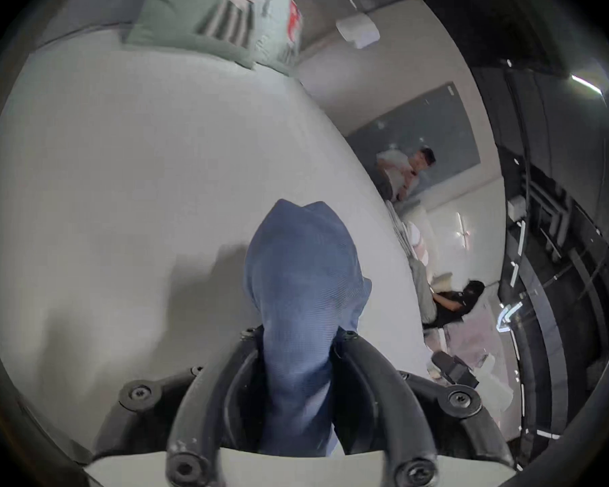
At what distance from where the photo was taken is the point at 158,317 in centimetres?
9.6

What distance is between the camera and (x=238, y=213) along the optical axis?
0.187 m

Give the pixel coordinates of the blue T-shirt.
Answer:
[296,266]

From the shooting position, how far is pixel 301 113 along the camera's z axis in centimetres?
57.3

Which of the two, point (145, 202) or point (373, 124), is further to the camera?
point (373, 124)

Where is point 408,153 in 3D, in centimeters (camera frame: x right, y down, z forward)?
(158.1, -137.3, 242.0)

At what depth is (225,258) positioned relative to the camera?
157mm

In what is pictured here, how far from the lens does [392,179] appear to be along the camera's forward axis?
1752 millimetres

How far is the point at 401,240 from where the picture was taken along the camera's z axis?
1.228 metres

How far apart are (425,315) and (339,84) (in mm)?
2834

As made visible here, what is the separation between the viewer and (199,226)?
0.146m

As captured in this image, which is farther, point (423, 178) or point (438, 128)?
point (423, 178)

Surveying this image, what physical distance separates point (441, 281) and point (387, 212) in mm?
3689

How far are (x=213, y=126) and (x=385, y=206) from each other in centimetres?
135.1

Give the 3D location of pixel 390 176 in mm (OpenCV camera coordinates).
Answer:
(876, -683, 1756)

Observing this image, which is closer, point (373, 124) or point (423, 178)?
point (373, 124)

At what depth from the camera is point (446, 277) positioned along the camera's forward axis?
3678mm

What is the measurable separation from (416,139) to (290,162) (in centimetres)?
290.7
